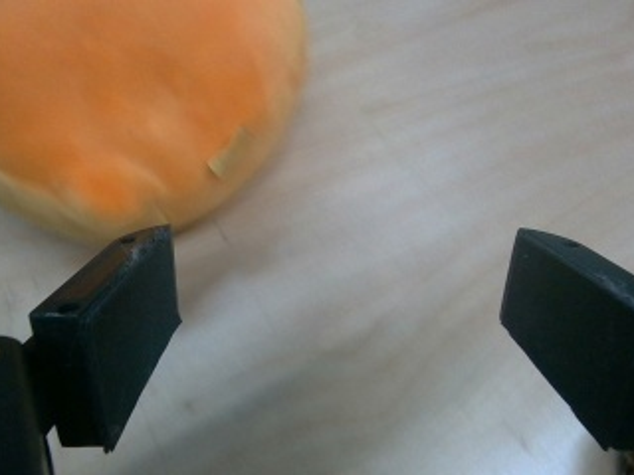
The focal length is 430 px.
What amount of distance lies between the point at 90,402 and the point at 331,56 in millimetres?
229

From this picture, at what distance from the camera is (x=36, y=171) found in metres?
0.133

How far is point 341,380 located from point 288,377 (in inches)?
0.80

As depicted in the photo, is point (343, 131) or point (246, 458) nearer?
point (246, 458)

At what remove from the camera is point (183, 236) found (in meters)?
0.190

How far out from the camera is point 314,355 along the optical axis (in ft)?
0.552

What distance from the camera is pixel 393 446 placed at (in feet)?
0.506

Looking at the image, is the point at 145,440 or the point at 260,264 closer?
the point at 145,440

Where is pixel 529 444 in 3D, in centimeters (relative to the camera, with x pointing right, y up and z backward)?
(7.7, -7.5, -15.7)

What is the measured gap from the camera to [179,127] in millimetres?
145

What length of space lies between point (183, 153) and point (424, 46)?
0.178 meters

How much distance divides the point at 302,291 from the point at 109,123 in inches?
3.77

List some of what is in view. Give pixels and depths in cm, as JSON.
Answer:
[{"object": "orange plush toy", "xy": [109, 109], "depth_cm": 13.7}]

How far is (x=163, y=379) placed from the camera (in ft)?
0.528

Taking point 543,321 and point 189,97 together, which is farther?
point 189,97

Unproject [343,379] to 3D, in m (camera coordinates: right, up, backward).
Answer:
(0.010, -0.054, -0.164)

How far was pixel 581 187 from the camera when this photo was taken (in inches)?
8.43

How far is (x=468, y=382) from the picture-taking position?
0.166m
